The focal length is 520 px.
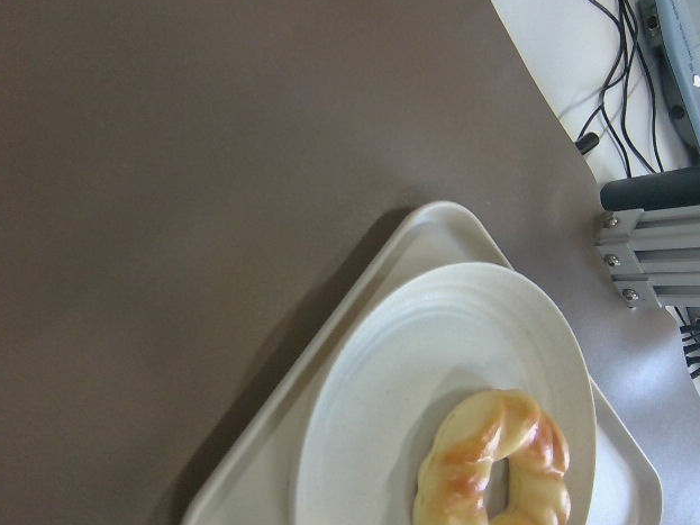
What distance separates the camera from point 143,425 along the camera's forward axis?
189 mm

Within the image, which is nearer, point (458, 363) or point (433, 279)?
point (433, 279)

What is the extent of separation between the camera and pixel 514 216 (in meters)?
0.315

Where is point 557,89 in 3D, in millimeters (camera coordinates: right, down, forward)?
(203, -169, 512)

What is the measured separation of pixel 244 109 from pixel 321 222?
0.058 meters

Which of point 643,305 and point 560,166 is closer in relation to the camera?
point 560,166

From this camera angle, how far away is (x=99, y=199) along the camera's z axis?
184mm

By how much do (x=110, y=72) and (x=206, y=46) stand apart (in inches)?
1.56

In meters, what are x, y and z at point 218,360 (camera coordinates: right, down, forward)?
(-0.052, 0.038, 0.205)

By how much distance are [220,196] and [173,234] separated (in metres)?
0.025

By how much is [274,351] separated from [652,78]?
630 mm

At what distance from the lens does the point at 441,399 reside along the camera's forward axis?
270mm

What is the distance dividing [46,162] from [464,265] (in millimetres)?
183

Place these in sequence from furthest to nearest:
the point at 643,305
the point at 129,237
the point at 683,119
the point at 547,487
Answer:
the point at 683,119
the point at 643,305
the point at 547,487
the point at 129,237

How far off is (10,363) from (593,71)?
58.4cm

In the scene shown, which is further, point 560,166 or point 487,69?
point 560,166

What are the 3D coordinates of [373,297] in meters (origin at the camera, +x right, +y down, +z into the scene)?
(0.011, 0.016, 0.244)

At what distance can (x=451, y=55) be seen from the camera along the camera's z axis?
29.0cm

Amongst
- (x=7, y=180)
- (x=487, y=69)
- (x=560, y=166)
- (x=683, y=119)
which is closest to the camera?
(x=7, y=180)

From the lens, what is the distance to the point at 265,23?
224mm

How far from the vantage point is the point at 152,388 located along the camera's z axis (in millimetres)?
191

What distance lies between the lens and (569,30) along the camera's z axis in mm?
528

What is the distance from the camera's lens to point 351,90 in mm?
249
